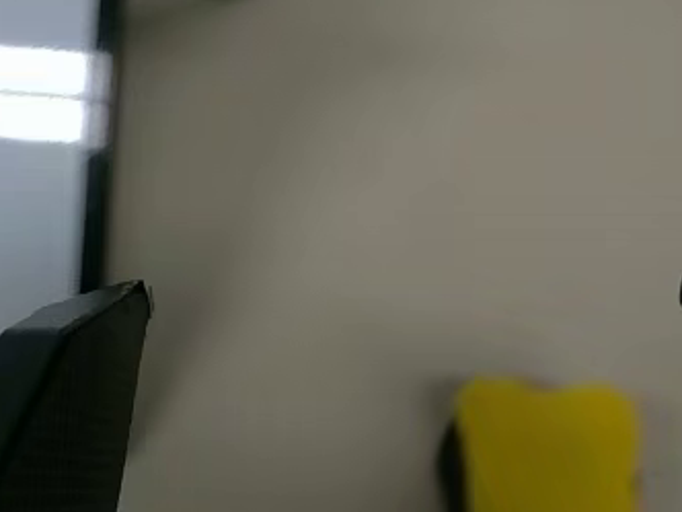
What's the range from the camera to the spot at pixel x=79, y=25, in millimetres?
168
Range to the spot at pixel x=619, y=461, in millimetres?
172
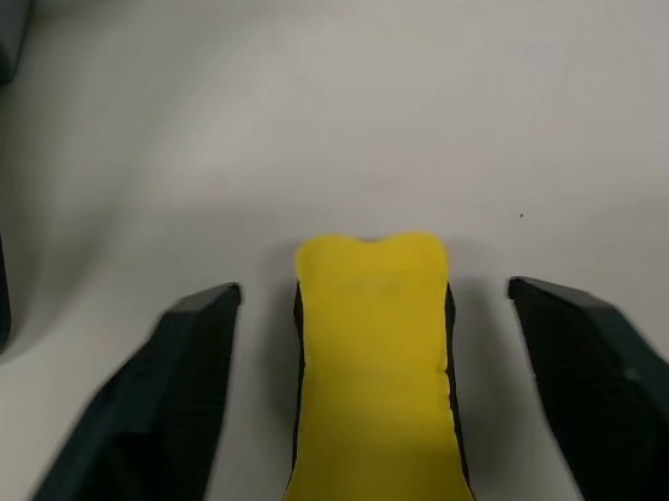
What's the range from the camera to the eraser at x=374, y=380, in millimetres?
96
Range to the spot at pixel x=547, y=313, in millimetres?
89
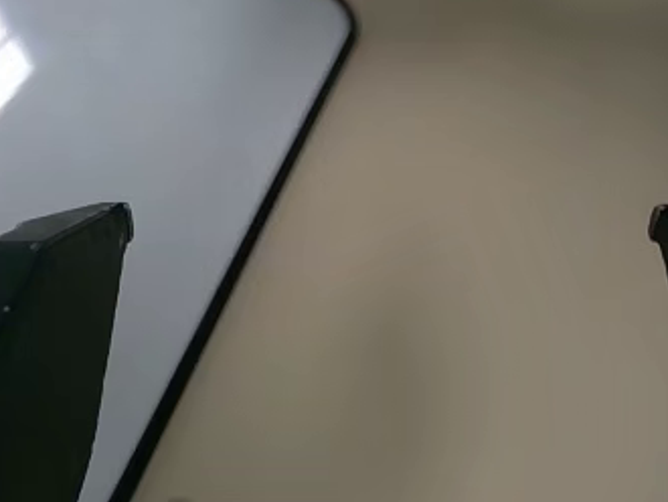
What's the range from the camera to the spot at pixel x=120, y=484, in millimetres?
185
Range to the spot at pixel x=217, y=312, in millimetres?
215
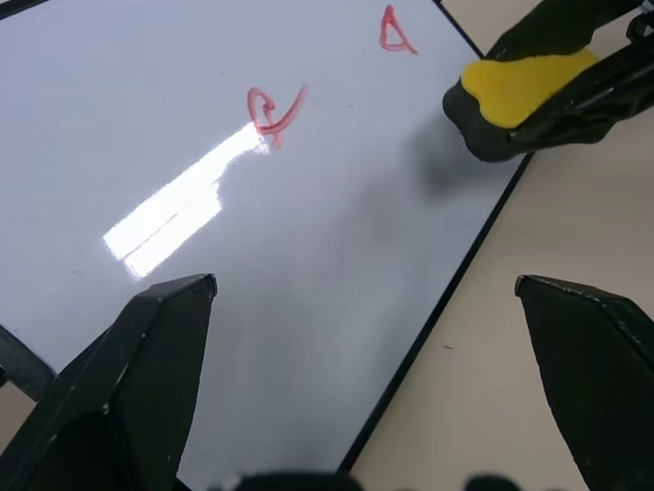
What's the range from the camera to the whiteboard at x=192, y=144, in millimetres?
159
Range to the spot at pixel x=508, y=83, in millimetres?
159
